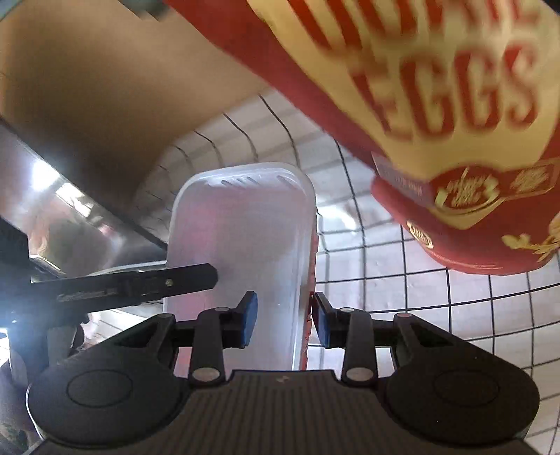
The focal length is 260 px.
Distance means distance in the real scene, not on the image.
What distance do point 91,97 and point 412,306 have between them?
0.46 meters

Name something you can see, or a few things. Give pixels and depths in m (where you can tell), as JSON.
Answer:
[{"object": "box", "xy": [437, 115]}, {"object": "tablecloth", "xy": [419, 298], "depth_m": 0.234}]

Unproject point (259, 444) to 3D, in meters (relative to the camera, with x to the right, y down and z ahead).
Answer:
(-0.004, 0.036, 0.034)

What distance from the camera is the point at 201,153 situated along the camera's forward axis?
31.5cm

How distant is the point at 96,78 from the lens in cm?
21.4

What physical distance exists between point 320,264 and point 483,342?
0.690 ft

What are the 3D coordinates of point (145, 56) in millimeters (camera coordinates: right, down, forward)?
(-145, -189, 199)

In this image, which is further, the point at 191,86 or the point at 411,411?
the point at 191,86

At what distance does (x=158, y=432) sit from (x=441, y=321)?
257 mm

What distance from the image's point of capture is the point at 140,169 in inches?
13.84

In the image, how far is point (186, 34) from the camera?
18.0 cm

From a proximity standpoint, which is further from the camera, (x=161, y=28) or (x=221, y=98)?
(x=221, y=98)

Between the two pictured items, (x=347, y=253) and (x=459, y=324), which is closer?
(x=459, y=324)

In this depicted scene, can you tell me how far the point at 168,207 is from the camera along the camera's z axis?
1.324 ft

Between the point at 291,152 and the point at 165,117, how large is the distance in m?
0.17

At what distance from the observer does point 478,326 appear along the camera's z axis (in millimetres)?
187

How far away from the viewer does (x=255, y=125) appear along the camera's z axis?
27.9 cm

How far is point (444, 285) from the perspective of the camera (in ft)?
0.73
